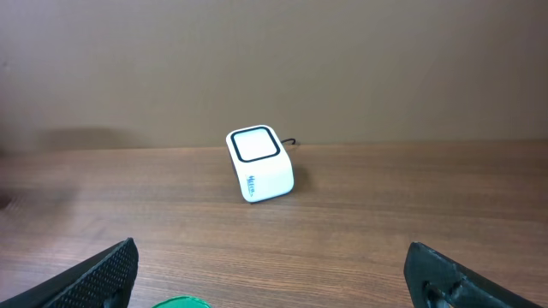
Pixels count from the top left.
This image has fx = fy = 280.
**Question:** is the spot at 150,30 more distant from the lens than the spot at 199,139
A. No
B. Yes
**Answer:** A

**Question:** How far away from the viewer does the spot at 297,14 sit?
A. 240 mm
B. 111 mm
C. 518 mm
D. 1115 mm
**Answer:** C

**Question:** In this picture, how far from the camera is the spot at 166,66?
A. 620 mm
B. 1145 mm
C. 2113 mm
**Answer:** A

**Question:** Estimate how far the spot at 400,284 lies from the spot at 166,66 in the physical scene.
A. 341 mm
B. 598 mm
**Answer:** B

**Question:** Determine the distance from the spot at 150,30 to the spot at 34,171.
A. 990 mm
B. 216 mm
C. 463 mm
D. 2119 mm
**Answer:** C

